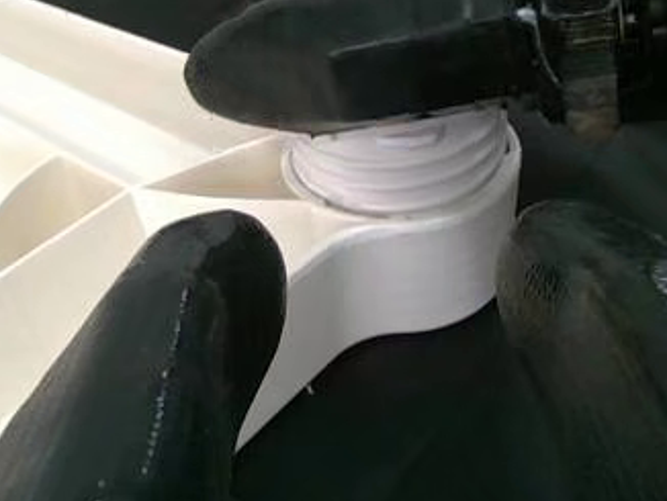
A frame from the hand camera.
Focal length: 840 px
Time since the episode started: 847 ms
- Does point (15, 133) lie farther from the camera than the spot seen at (404, 168)? Answer yes or no.
- Yes.
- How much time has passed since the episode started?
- 847 ms have passed since the episode started.
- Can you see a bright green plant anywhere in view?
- No, no plant.
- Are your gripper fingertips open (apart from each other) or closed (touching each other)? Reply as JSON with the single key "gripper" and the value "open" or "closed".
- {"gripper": "open"}
- How far away does point (158, 160) sit from the point where this was shot? Tell me briefly.
- Looks like 10.1in.
- depth check: point (625, 397) beyond point (27, 56)? Answer yes or no.
- No.
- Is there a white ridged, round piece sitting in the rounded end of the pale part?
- Yes, a white ridged piece sits in the rounded end.
